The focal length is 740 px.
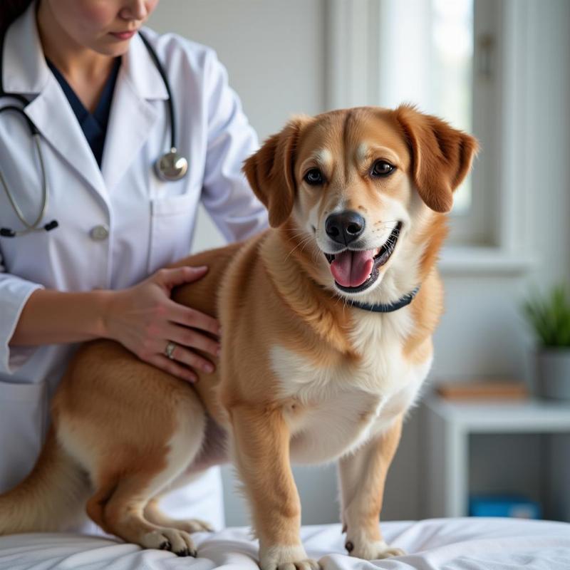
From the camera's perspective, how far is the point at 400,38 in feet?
8.23

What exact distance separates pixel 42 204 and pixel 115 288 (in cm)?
22

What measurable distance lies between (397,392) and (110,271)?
1.93ft

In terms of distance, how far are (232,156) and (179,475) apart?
0.62 metres

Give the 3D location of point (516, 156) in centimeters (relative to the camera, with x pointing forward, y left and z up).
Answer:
(239, -75, 42)

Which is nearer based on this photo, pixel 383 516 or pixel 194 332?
pixel 194 332

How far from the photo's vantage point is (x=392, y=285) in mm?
1138

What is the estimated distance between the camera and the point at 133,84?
54.2 inches

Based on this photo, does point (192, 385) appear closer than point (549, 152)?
Yes

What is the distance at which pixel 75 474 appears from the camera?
132 centimetres

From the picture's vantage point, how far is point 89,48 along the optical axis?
1294 millimetres

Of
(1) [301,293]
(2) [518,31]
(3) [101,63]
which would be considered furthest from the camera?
(2) [518,31]

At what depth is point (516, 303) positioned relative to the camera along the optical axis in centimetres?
246

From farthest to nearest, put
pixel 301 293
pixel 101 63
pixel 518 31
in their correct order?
pixel 518 31
pixel 101 63
pixel 301 293

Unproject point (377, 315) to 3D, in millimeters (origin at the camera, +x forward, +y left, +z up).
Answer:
(1122, -142, -46)

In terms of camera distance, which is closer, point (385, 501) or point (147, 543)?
point (147, 543)

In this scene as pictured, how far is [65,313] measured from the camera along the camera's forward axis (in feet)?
4.12

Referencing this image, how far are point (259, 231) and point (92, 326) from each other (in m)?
0.41

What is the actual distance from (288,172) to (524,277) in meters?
1.51

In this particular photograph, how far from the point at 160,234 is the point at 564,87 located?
1.63 metres

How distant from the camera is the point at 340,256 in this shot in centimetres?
107

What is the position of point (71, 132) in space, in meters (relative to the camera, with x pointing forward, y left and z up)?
(1.30, 0.38, 0.27)

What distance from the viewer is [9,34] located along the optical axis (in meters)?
1.37
